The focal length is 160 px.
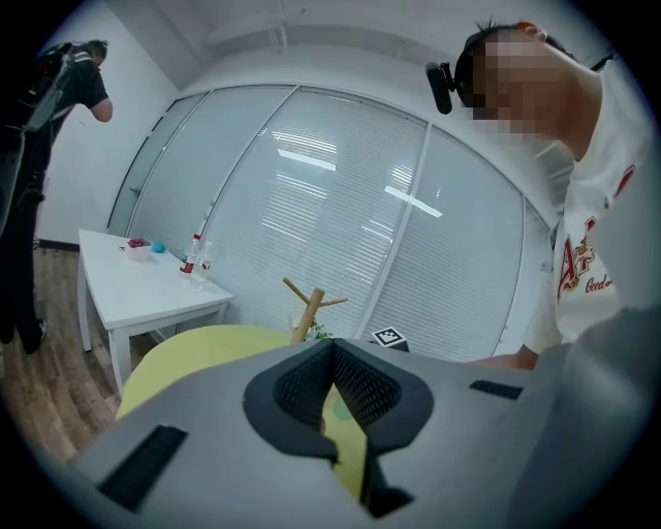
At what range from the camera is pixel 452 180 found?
31.74 inches

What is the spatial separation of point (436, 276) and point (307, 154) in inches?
41.12

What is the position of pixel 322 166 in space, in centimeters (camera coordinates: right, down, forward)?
(-4.2, -56.1, 82.9)

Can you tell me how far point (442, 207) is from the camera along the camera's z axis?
2.621ft

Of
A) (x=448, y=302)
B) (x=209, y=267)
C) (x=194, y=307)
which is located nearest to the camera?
(x=194, y=307)

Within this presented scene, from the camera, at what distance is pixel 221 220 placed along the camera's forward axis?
2.701 feet

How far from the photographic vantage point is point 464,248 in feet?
2.56

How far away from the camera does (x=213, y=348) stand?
396 mm

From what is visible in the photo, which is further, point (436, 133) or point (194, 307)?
point (436, 133)

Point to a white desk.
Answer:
(144,289)

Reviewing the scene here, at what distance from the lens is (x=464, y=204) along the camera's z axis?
0.80 meters

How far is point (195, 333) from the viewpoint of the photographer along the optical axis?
1.349 feet

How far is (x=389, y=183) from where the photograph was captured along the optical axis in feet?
2.68

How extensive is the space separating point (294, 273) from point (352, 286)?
0.31m

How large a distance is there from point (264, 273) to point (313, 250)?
0.960ft

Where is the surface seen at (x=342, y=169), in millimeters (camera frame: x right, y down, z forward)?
(72, -538, 826)

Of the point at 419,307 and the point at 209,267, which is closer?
the point at 209,267

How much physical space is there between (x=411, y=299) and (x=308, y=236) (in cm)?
65.2
